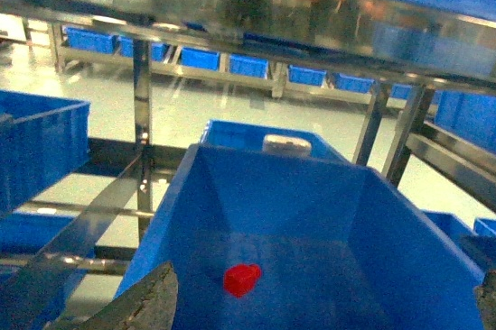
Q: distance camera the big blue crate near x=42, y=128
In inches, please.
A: Looks like 29.5 inches.
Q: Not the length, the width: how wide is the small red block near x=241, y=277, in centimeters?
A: My estimate is 5.7 centimeters.
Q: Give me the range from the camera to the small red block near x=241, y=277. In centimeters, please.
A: That's 53.5 centimeters.
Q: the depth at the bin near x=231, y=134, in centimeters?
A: 105.2 centimeters.
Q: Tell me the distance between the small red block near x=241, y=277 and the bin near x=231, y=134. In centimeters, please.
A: I get 60.6 centimeters.
